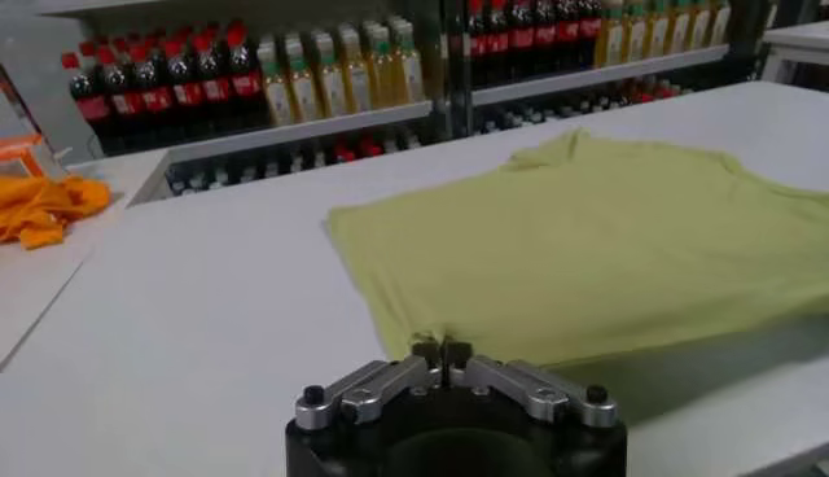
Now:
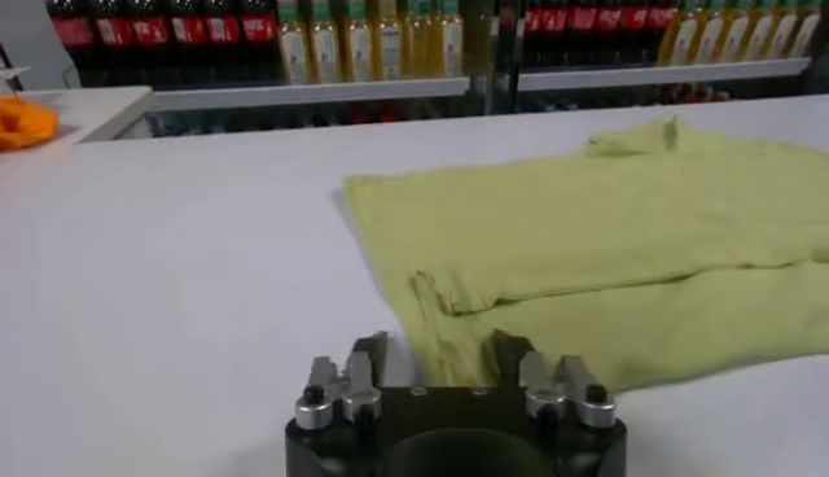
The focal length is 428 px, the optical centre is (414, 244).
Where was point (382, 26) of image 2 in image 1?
[351, 67]
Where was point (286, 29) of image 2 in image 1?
[270, 81]
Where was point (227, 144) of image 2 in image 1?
[238, 195]
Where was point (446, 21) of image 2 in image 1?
[405, 56]
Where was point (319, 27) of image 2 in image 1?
[297, 76]
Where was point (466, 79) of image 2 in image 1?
[429, 102]
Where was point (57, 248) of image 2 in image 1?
[144, 284]
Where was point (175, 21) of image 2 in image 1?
[176, 88]
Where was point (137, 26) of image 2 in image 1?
[146, 96]
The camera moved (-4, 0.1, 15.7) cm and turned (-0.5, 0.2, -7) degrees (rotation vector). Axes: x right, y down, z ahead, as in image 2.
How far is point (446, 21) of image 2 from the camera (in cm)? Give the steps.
Same point in image 1: (405, 56)
Lens distortion: small
With the camera's turn undone = (405, 56) rotated by (0.5, -0.2, 7) degrees = (427, 52)
Disparity in y = 52 - 21 = 31 px
Pixels from centre = 52 - 244 = -192 px
Depth = (focal length * move down - pixels from centre * move ahead) / disparity = (428 * 0.1 - (-192) * 15.7) / 31 = (42.8 - (-3014.4)) / 31 = 3057.2 / 31 = 98.6 cm
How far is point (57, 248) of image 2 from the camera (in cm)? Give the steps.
Same point in image 1: (144, 284)
Lens distortion: small
With the camera's turn undone = (144, 284) rotated by (0.5, -0.2, 7) degrees = (139, 247)
Disparity in x = 139 - 57 = 82 px
Pixels from centre = 139 - 414 = -275 px
Depth = (focal length * move right - pixels from centre * move ahead) / disparity = (428 * (-4) - (-275) * 15.7) / 82 = (-1712 - (-4317.5)) / 82 = 2605.5 / 82 = 31.8 cm
